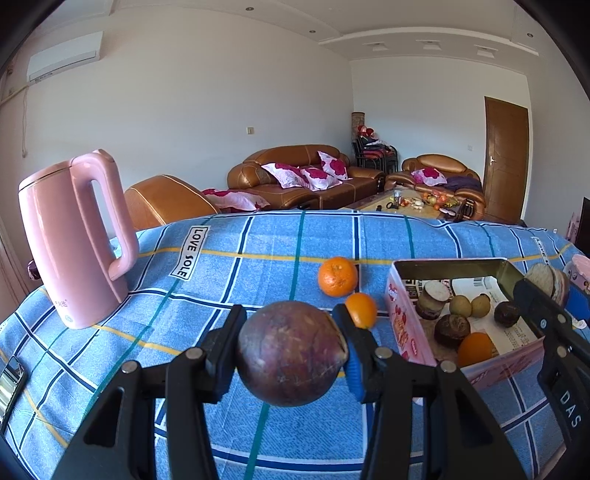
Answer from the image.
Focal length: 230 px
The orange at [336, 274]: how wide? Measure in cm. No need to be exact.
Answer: 4
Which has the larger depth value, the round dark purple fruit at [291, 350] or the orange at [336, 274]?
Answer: orange
